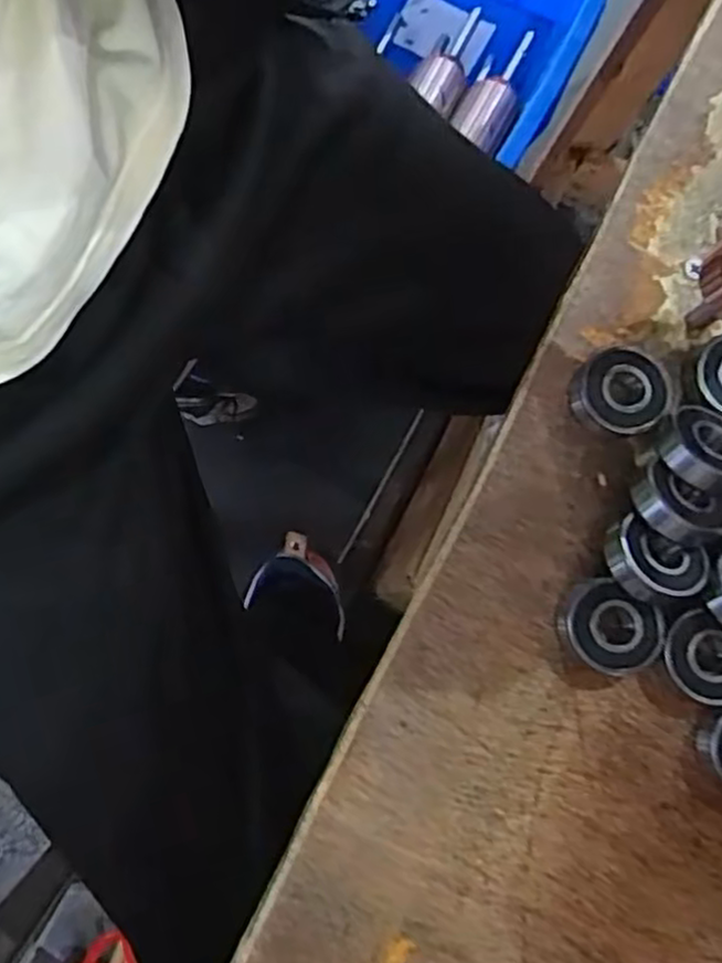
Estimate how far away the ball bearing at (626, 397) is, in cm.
26.6
